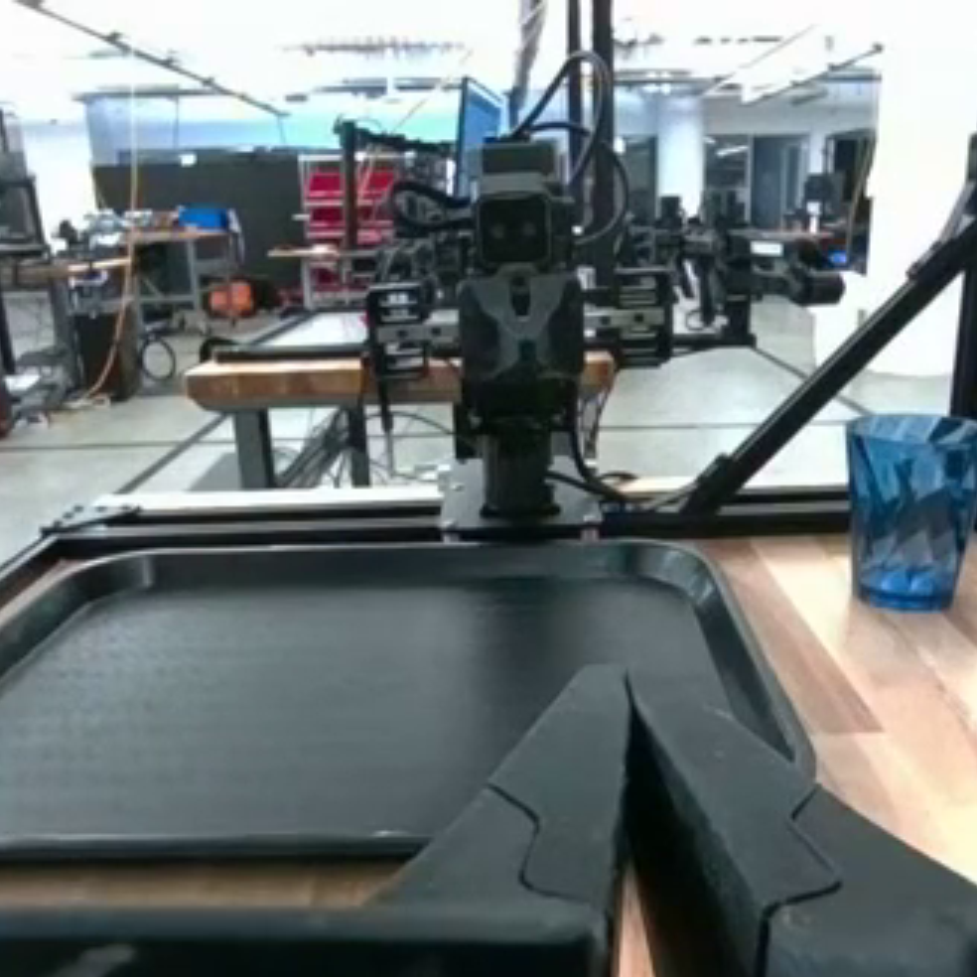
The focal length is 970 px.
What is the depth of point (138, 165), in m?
5.00
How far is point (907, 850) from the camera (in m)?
0.07
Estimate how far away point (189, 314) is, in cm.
548.0
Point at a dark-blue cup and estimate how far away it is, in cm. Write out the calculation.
Pixel: (915, 457)
Endpoints: (917, 415), (917, 609)
Size in pixels = 609 - 415 = 194 px
Physical size ≈ 13.1 cm
Distance = focal length · physical size / size in pixels = 970 · 13.1 / 194 = 65.5 cm
